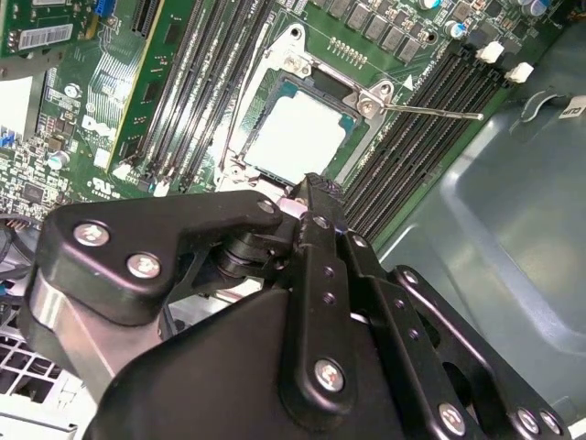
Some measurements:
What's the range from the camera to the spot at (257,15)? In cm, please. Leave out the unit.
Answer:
17.7
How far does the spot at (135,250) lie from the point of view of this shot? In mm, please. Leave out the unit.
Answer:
70
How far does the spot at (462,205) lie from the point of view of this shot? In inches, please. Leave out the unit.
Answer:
8.0
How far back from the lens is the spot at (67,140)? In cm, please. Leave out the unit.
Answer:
21.1
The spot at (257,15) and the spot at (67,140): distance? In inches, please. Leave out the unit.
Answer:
5.2
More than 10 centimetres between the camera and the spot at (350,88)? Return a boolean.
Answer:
true
